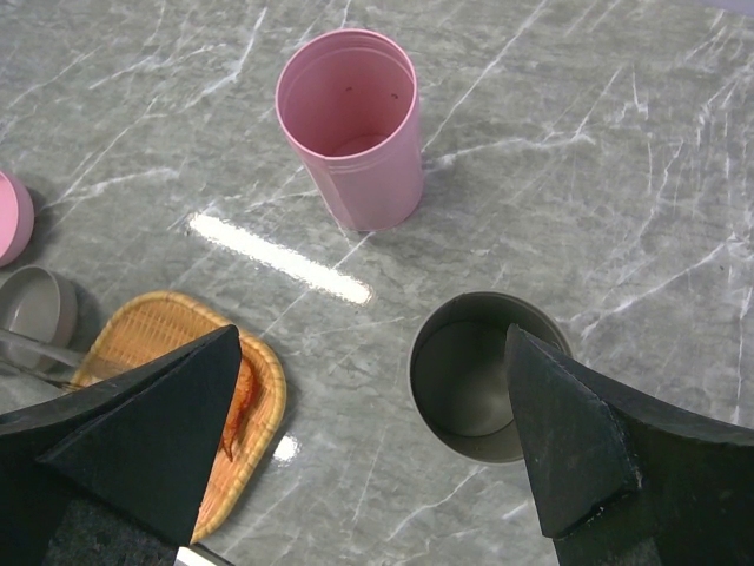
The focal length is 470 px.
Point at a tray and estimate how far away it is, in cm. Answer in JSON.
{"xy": [160, 321], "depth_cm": 45.3}
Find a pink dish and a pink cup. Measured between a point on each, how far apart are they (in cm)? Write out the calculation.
Pink dish: pixel (19, 211), depth ≈ 46.9 cm
Pink cup: pixel (346, 97), depth ≈ 41.5 cm
Difference across the image ≈ 35.3 cm
Depth difference = 46.9 - 41.5 = 5.4 cm
Distance = √(difference across the image² + depth difference²) = √(35.3² + 5.4²) = 35.7 cm
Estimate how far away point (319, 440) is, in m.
0.430
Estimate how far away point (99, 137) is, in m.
0.525
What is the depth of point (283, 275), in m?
0.468
